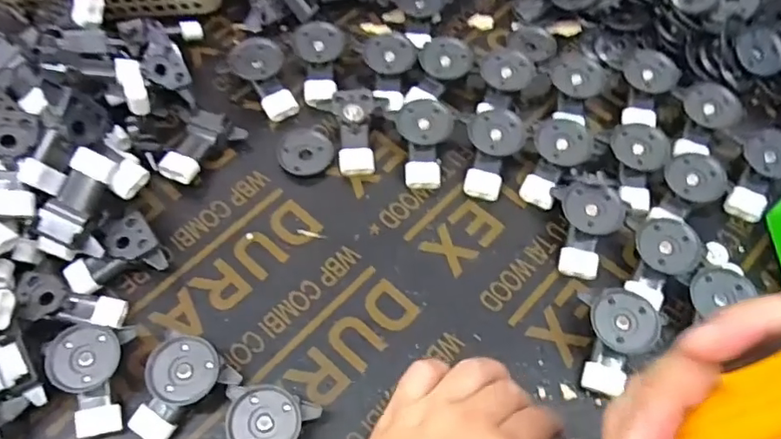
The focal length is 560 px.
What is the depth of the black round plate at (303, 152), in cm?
44.9
